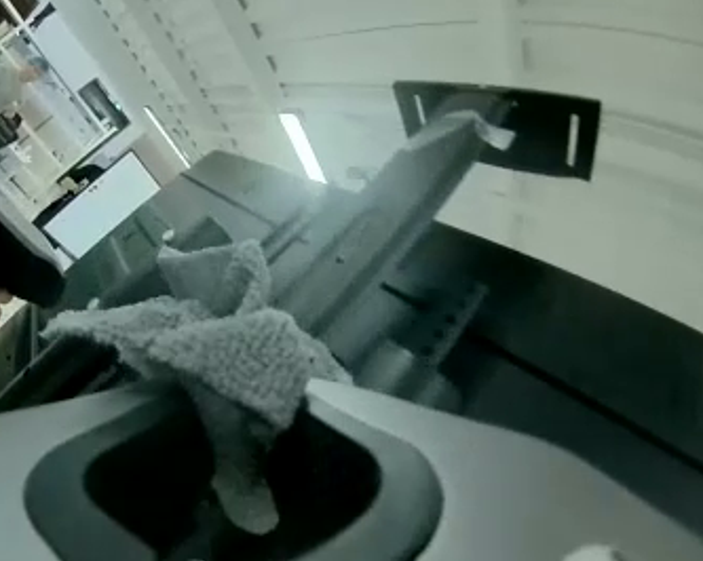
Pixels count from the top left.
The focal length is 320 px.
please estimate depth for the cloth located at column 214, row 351 0.08 m
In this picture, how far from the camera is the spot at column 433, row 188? 0.27 m
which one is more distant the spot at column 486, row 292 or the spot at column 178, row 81 the spot at column 178, row 81
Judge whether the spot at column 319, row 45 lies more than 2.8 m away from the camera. no
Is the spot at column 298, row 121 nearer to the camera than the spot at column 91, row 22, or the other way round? the spot at column 298, row 121
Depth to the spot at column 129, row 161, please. 1.76 m
